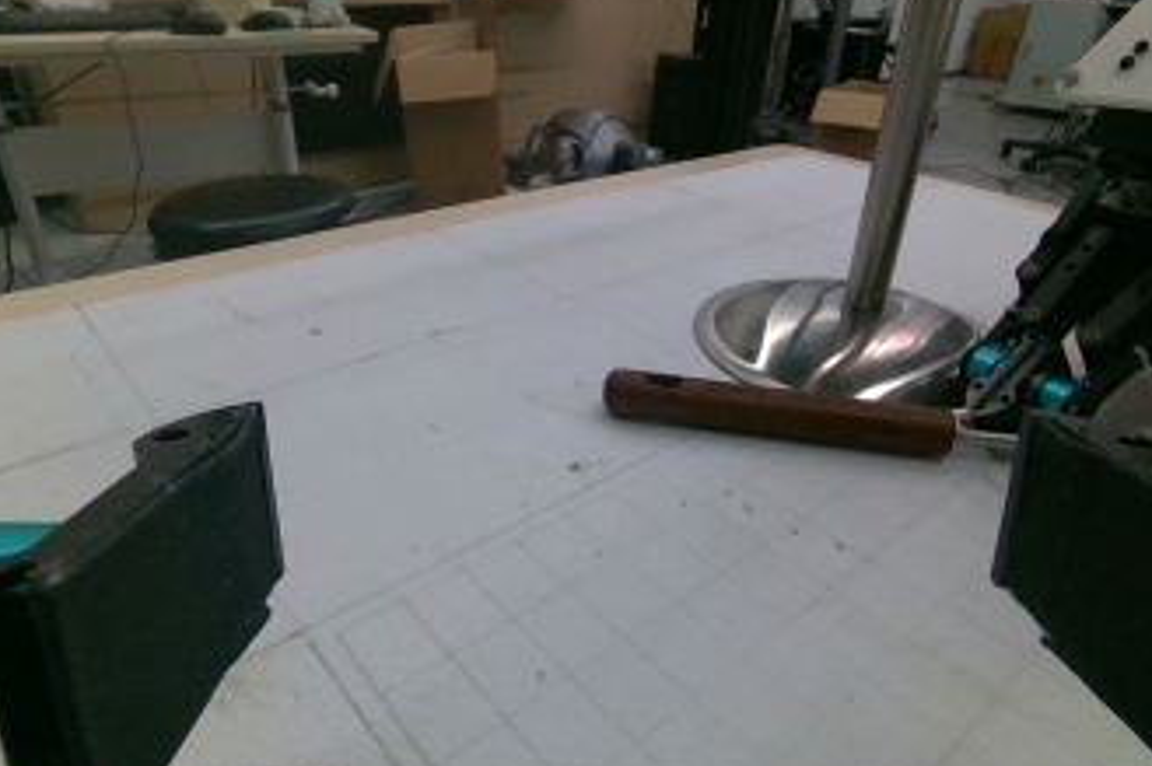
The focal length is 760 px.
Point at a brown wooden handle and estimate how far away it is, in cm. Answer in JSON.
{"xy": [649, 396], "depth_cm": 29.4}
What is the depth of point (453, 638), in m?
0.199
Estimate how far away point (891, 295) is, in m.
0.386
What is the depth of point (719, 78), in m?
2.580
